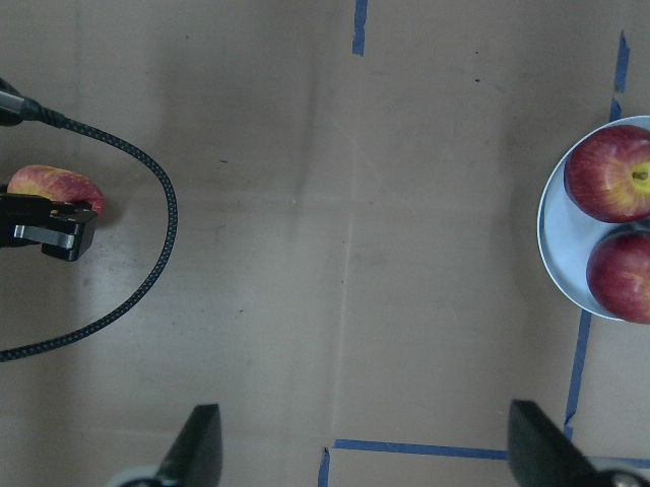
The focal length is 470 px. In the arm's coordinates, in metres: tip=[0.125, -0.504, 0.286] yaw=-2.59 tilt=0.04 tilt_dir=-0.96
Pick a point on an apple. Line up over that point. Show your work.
Apple: at (607, 166)
Where the gripper would land: (343, 285)
Gap right in the picture ≈ 0.204 m
Gap up in the picture ≈ 0.099 m
Picture right, in the arm's axes = (cos(yaw), sin(yaw)) = (cos(-2.59), sin(-2.59)) = (-0.852, -0.524)
Picture up, in the arm's axes = (-sin(yaw), cos(yaw)) = (0.524, -0.852)
Move = gap right × picture right + gap up × picture up = 0.204 × (-0.852, -0.524) + 0.099 × (0.524, -0.852) = (-0.122, -0.191) m
New position = tip + move = (0.125, -0.504) + (-0.122, -0.191) = (0.003, -0.695) m
Length of the move = √((-0.122)² + (-0.191)²) = 0.227 m
Lined up before moving (within 0.02 m)? 0.227 ≥ 0.02, so no
